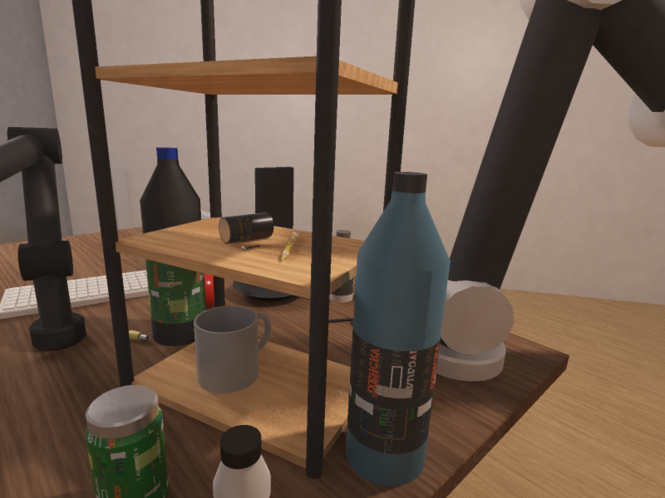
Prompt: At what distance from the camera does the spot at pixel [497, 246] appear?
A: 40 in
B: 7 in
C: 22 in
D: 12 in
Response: C

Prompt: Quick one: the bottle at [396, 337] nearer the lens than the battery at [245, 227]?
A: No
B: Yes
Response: B

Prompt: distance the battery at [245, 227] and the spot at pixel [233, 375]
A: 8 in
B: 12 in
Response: A

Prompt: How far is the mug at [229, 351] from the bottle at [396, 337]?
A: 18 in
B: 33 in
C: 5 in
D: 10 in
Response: D

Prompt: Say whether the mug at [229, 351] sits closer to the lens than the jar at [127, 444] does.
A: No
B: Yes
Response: A

